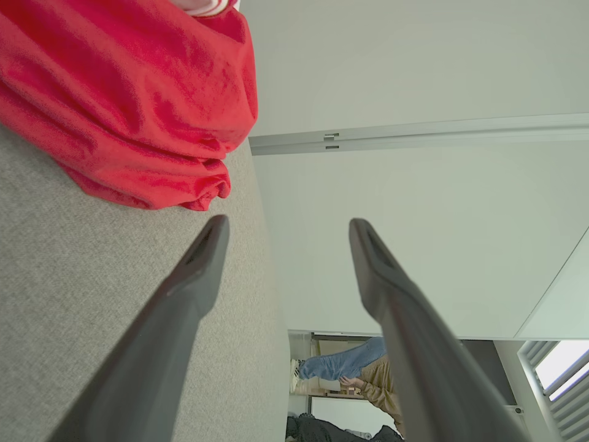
For the spot at <545, 242> versus the spot at <388, 320>, closer to the camera is the spot at <388, 320>.
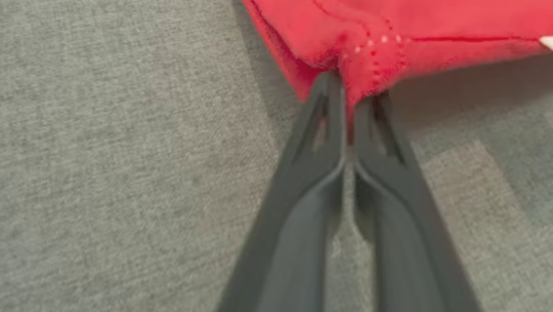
For the spot at <188, 266> versus the spot at <381, 207>, closer to the camera is the spot at <381, 207>.
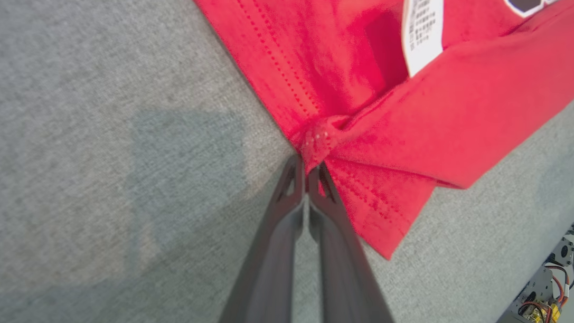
For the spot at <121, 13> versus the spot at <454, 163>, closer to the camera is the spot at <121, 13>.
